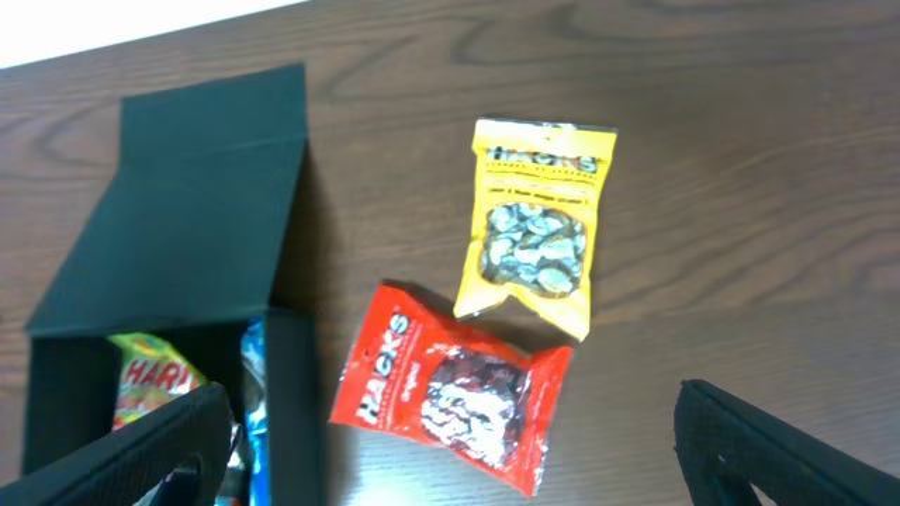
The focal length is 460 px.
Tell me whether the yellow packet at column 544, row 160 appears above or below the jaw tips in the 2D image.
above
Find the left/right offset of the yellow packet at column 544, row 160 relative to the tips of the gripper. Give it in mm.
78 mm right
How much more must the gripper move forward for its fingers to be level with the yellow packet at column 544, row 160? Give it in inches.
11.6 in
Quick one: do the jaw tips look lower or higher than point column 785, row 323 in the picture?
lower
